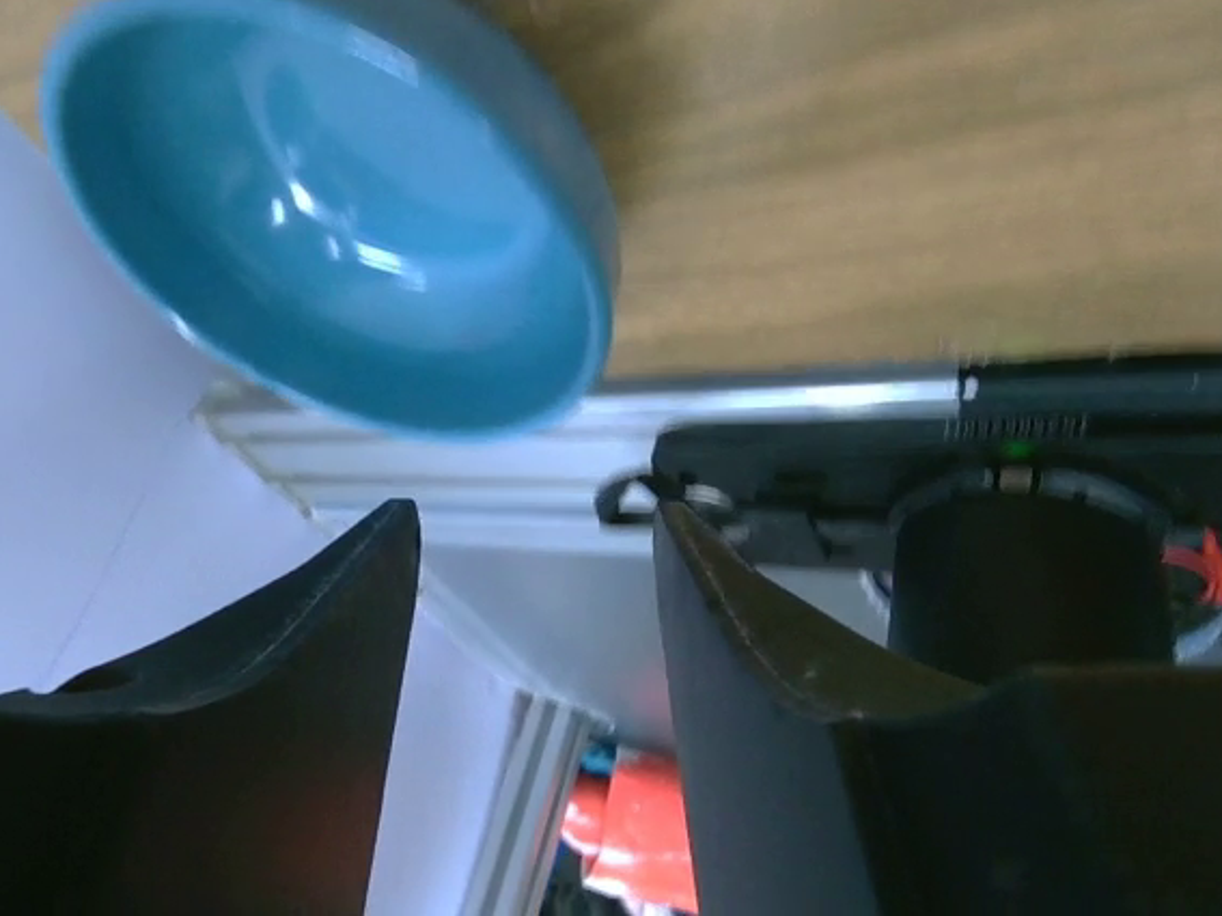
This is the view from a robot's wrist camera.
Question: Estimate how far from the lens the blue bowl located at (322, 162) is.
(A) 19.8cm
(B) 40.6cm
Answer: A

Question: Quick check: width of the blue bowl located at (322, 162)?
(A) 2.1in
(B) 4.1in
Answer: B

